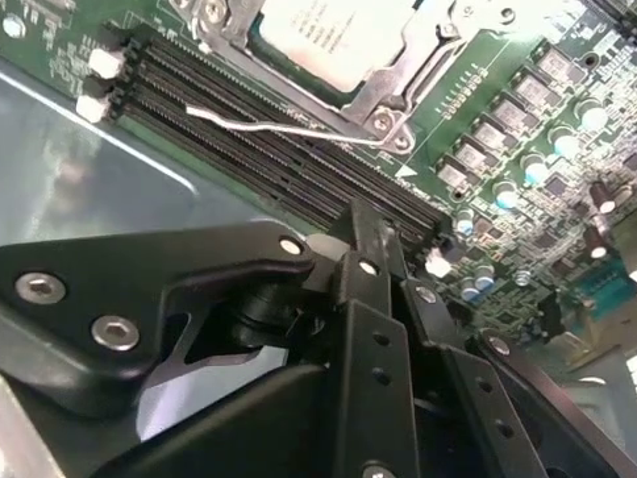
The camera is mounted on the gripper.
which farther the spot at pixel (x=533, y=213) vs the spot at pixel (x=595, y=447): spot at pixel (x=533, y=213)
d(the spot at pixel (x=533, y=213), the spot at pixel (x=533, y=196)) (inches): 0.3
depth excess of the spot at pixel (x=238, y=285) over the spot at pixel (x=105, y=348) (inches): 1.3
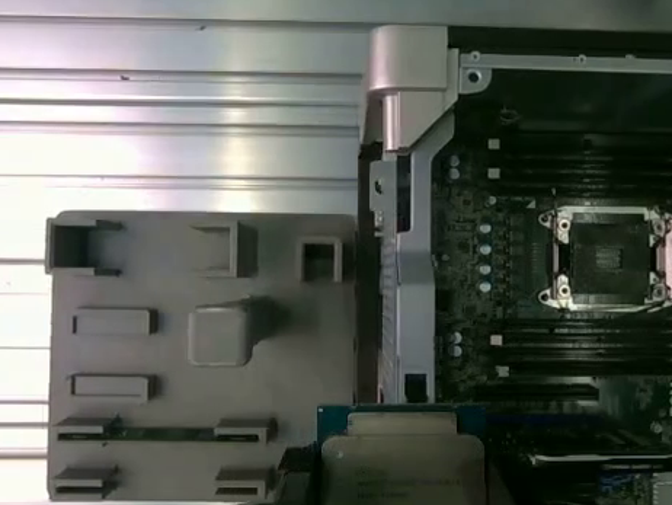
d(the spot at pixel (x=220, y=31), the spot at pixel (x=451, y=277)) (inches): 9.9
